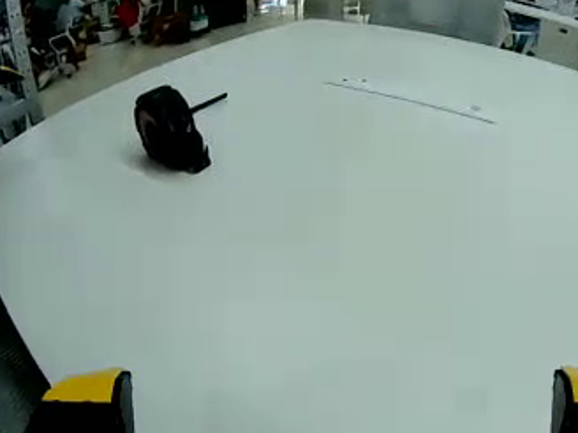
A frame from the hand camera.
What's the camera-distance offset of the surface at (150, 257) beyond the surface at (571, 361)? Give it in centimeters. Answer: approximately 12 cm
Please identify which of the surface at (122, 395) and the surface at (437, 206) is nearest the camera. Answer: the surface at (122, 395)
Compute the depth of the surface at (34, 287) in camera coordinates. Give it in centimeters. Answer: approximately 28 cm
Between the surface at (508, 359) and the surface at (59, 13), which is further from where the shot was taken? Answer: the surface at (59, 13)
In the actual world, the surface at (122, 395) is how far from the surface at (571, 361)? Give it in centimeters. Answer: approximately 26 cm
